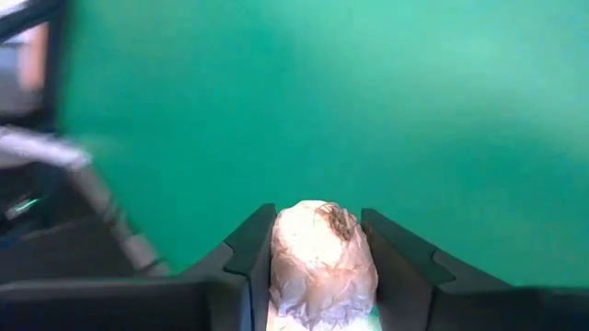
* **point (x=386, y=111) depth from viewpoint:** 0.214 m.
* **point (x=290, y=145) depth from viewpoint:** 0.263 m.
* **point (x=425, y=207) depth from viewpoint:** 0.208 m.
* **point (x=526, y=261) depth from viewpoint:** 0.181 m.
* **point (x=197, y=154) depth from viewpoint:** 0.333 m.
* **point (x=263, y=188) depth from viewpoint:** 0.287 m.
